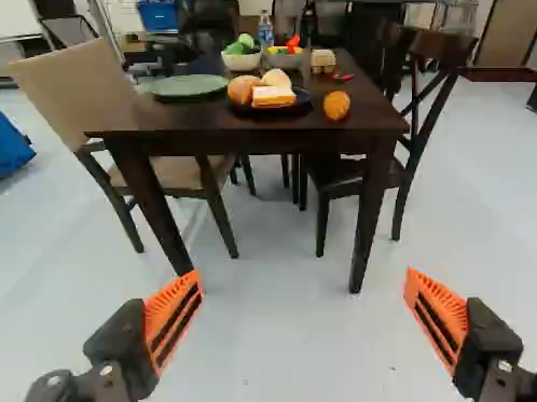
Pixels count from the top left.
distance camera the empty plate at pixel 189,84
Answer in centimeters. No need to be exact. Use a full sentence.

Relative to the camera, the empty plate at pixel 189,84 sits at a depth of 86 cm.

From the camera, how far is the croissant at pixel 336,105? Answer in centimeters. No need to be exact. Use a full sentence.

The croissant at pixel 336,105 sits 65 cm from the camera.

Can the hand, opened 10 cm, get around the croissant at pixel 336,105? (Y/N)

Y

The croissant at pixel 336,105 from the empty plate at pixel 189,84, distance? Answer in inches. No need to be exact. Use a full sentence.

The distance separating the croissant at pixel 336,105 and the empty plate at pixel 189,84 is roughly 21 in.

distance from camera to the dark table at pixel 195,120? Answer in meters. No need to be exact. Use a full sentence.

In camera coordinates, the dark table at pixel 195,120 has a depth of 0.65 m.

